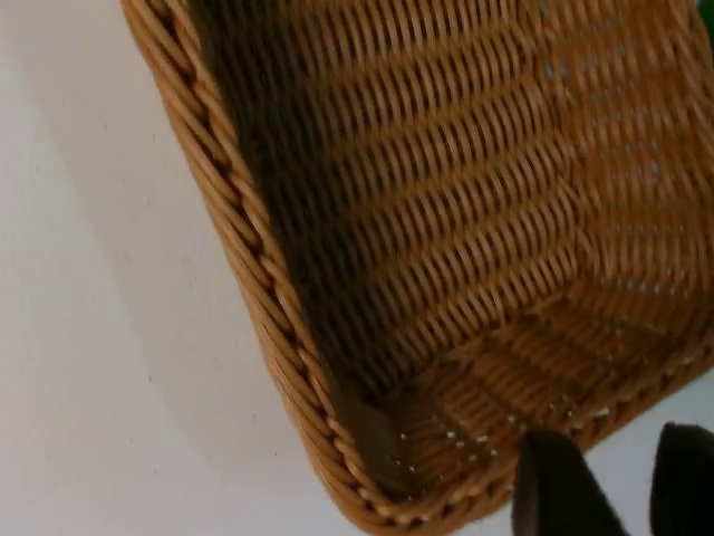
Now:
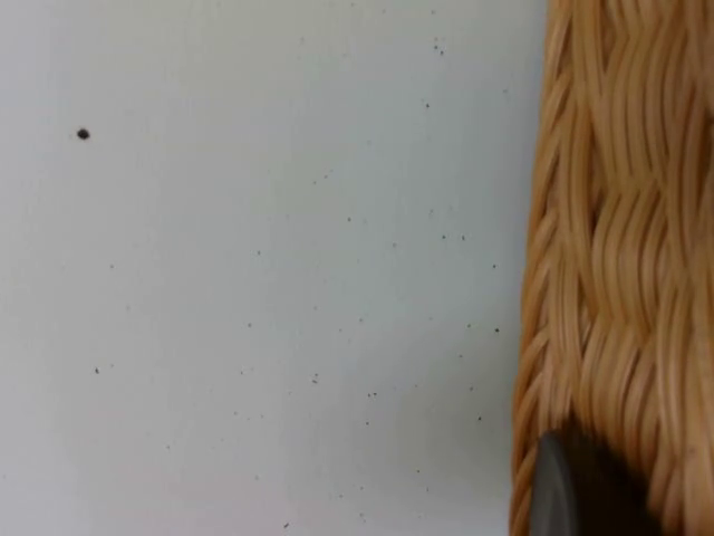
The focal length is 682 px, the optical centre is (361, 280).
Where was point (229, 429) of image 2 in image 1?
[64, 310]
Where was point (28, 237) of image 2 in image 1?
out of view
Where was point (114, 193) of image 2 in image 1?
out of view
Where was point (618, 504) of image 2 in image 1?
on the gripper
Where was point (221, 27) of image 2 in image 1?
out of view
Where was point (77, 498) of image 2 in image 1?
out of view
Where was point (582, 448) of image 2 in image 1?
on the gripper
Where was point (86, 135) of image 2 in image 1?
out of view
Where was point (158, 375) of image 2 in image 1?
out of view
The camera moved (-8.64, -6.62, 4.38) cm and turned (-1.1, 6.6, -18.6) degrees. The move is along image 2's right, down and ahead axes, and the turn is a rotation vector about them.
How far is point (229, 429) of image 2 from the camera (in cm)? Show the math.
Same point in image 1: (64, 310)
Lens distortion: small
Without the rotation = (64, 310) rotated by (1.1, -6.6, 18.6) degrees = (-25, 183)
Shift in x = -25 - 229 = -254 px
Pixels from centre = -25 - 361 = -386 px
Depth = (focal length * move right - pixels from centre * move ahead) / shift = (682 * (-8.64) - (-386) * 4.38) / (-254) = (-5892.48 - (-1690.68)) / (-254) = -4201.8 / (-254) = 16.5 cm
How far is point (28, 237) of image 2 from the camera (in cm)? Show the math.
Same point in image 1: out of view, so can't triangulate
Estimated depth ~ 13.9 cm
